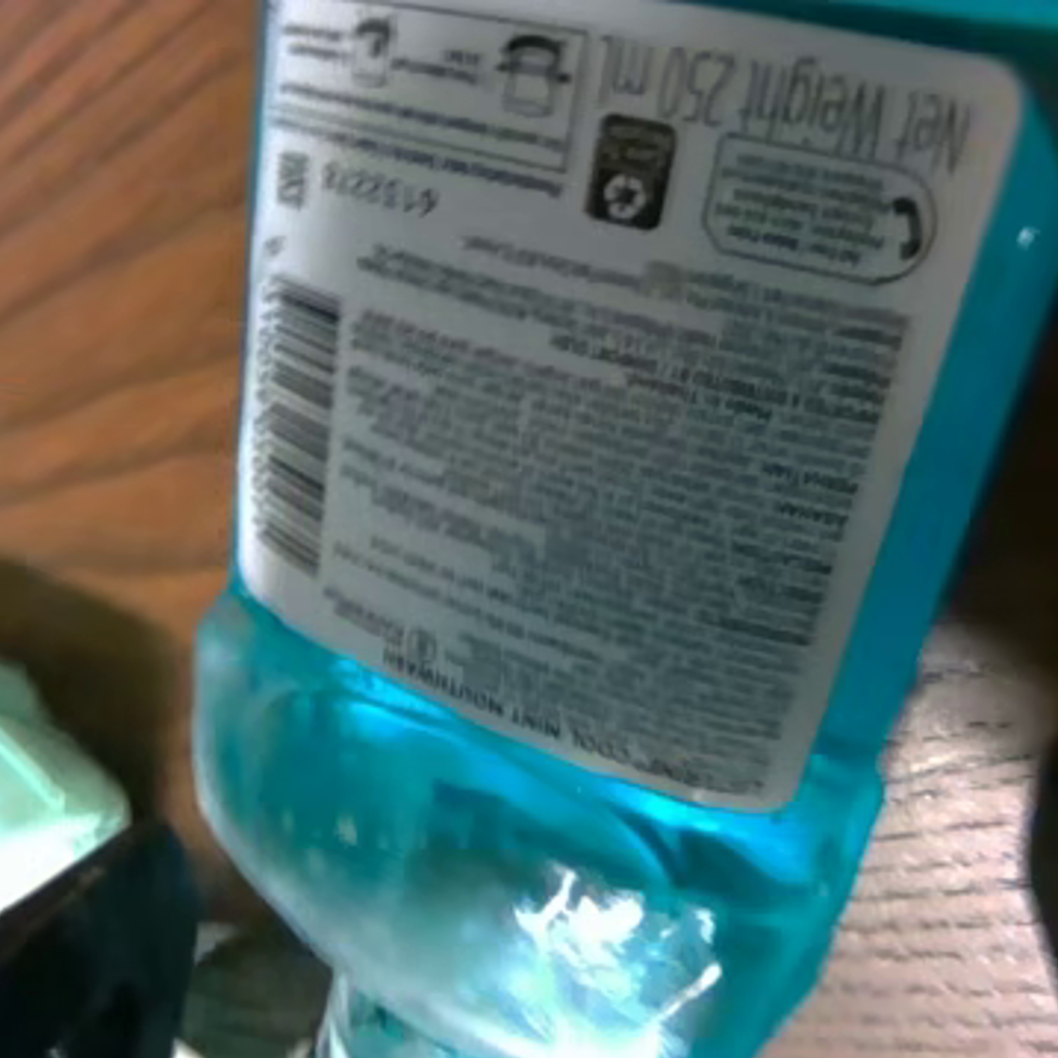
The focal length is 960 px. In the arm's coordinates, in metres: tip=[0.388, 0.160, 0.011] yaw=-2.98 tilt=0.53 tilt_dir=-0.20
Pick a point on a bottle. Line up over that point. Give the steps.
Bottle: pixel (667, 234)
Going straight down, the gripper lands at: (581, 877)
Error right in the image ≈ 0.013 m
Error up in the image ≈ 0.061 m
Image right, in the arm's axes = (cos(yaw), sin(yaw)) = (cos(-2.98), sin(-2.98)) = (-0.987, -0.161)
Image up, in the arm's axes = (-sin(yaw), cos(yaw)) = (0.161, -0.987)
Move = error right × image right + error up × image up = 0.013 × (-0.987, -0.161) + 0.061 × (0.161, -0.987) = (-0.003, -0.062) m
Goal = tip + move = (0.388, 0.160) + (-0.003, -0.062) = (0.385, 0.098) m
Distance to move = √((-0.003)² + (-0.062)²) = 0.062 m
Lined up before the move (within 0.02 m)? 0.062 ≥ 0.02, so no
